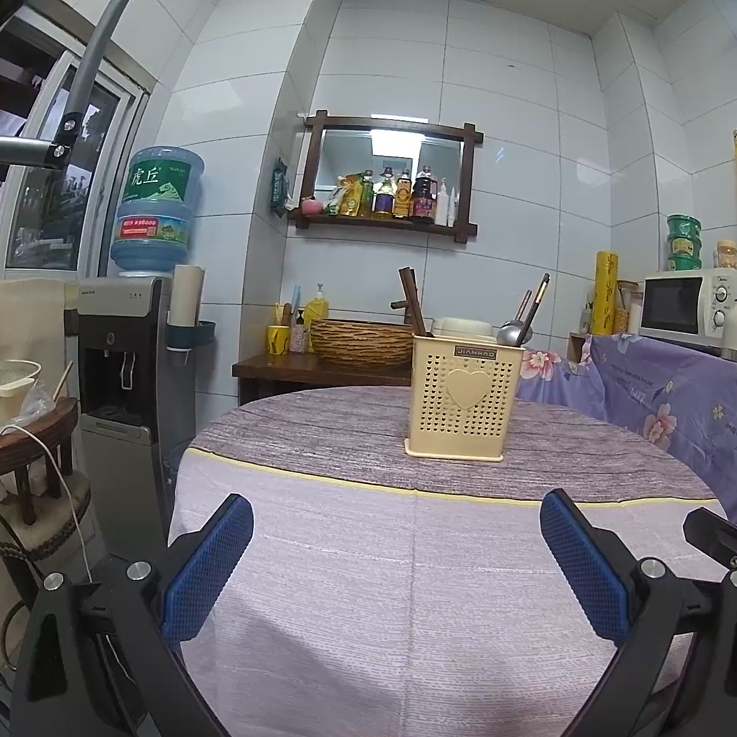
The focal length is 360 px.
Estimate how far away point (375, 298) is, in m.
1.430
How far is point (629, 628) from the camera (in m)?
0.051
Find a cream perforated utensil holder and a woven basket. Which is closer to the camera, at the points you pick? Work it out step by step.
Cream perforated utensil holder: at (465, 383), depth ≈ 43.7 cm
Woven basket: at (342, 341), depth ≈ 104.8 cm
Compare the depths: 43.7 < 104.8
Answer: cream perforated utensil holder
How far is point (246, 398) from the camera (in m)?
1.110
